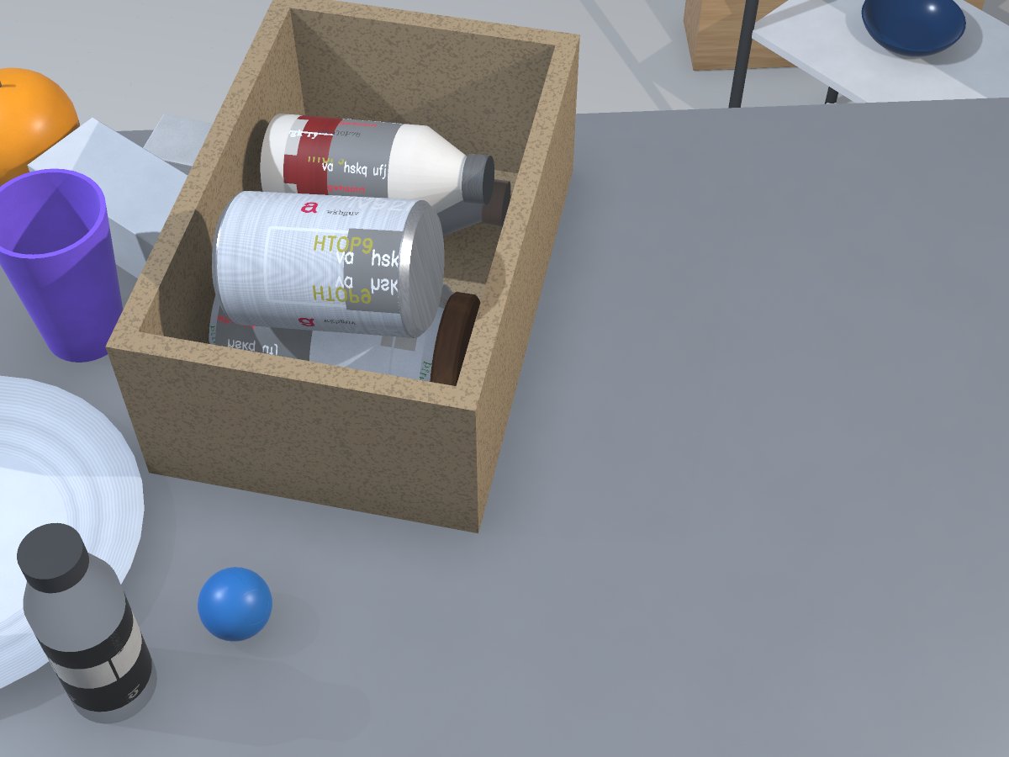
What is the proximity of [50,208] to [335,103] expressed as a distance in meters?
0.21

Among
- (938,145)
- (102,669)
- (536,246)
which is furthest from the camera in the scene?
(938,145)

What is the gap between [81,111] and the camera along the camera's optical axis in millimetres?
2388

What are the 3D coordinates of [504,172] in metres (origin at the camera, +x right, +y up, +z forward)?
(0.000, 0.142, 1.016)

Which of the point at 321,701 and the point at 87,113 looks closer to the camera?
the point at 321,701

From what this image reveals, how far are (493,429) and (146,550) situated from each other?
0.21 metres

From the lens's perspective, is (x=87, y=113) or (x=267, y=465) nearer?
(x=267, y=465)

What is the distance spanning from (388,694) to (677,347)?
0.957 feet

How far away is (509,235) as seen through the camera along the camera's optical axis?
82.1 centimetres

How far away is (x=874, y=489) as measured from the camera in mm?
862

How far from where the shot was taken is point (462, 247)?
0.97m

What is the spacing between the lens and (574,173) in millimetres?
1019

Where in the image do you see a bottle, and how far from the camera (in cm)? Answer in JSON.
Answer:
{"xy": [371, 161], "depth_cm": 87.9}

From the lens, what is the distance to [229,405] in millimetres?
793

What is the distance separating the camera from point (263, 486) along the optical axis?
2.797 feet

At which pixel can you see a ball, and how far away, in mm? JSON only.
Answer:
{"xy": [235, 604], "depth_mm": 774}

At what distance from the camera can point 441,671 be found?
79.1cm

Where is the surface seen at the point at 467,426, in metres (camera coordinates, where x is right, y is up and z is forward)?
(-0.019, -0.025, 0.760)

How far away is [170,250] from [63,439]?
0.14m
